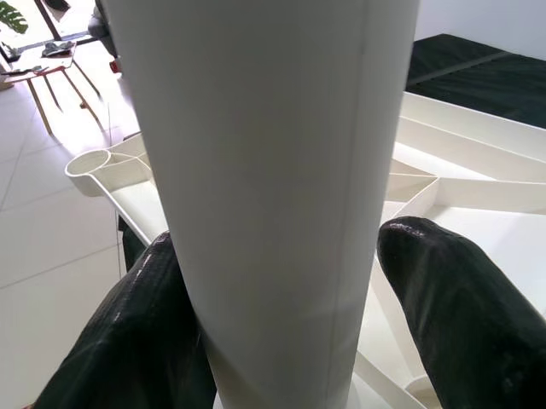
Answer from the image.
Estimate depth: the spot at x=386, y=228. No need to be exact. I'd estimate 9 centimeters.
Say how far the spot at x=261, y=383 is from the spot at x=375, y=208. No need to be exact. I get 4 centimeters.
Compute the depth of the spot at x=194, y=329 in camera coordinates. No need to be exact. The depth is 7 centimeters.
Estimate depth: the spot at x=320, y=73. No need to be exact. 4 centimeters, roughly.
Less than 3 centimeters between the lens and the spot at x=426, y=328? nope
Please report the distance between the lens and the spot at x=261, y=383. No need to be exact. Close to 7 centimeters.
